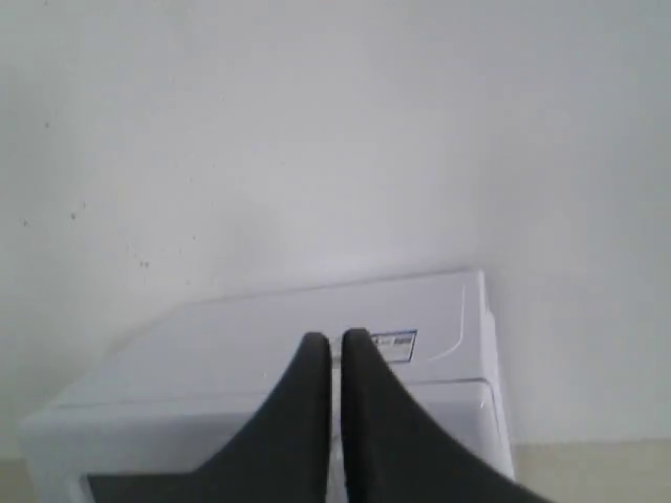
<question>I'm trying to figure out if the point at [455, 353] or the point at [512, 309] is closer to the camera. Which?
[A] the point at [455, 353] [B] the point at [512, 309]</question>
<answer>[A] the point at [455, 353]</answer>
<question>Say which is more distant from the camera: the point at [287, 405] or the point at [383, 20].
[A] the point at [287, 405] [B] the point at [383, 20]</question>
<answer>[B] the point at [383, 20]</answer>
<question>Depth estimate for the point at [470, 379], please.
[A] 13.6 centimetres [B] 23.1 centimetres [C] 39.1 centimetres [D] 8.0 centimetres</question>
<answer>[C] 39.1 centimetres</answer>
